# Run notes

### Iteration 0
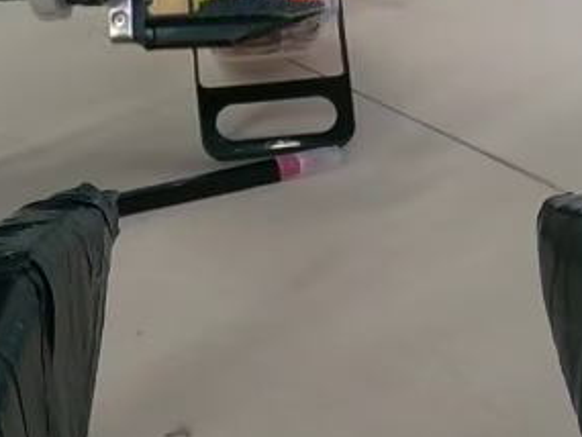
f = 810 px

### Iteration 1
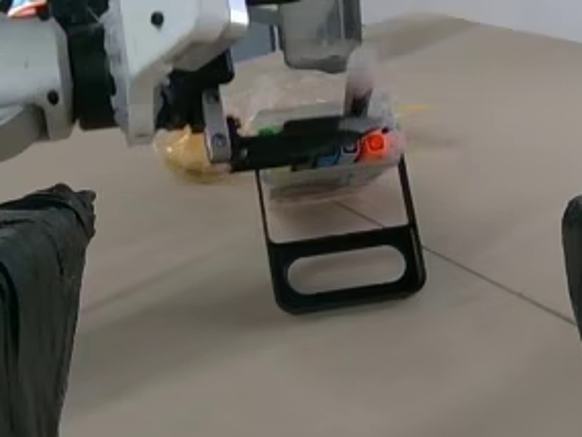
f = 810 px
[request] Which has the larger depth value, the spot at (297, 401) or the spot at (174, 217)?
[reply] The spot at (174, 217).
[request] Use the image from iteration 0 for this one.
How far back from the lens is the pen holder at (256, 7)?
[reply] 0.348 m.
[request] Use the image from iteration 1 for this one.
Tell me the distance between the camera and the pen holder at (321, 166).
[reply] 0.394 m.
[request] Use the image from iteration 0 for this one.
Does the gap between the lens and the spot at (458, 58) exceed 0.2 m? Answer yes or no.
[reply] Yes.
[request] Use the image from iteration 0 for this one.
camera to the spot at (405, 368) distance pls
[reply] 0.270 m.
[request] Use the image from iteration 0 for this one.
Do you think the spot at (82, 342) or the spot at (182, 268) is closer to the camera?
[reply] The spot at (82, 342).
